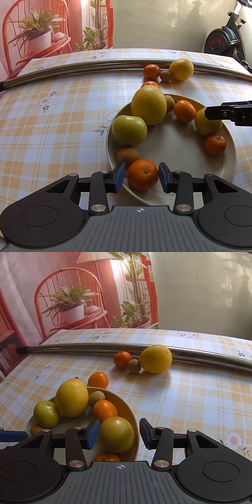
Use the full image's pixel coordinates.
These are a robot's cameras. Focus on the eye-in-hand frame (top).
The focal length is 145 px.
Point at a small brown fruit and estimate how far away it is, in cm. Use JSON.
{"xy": [165, 75], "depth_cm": 31.5}
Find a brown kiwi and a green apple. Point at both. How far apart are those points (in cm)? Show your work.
Brown kiwi: pixel (128, 156), depth: about 17.9 cm
Green apple: pixel (129, 130), depth: about 18.2 cm
Difference in the image plane: about 3.3 cm
Depth difference = 18.2 - 17.9 = 0.3 cm
Straight-line distance = sqrt(difference in the image plane^2 + depth difference^2) = sqrt(3.3^2 + 0.3^2) = 3.3 cm
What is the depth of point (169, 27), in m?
1.167
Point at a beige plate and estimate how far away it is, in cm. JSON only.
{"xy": [174, 147], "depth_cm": 21.9}
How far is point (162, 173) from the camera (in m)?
0.120
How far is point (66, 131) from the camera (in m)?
0.227
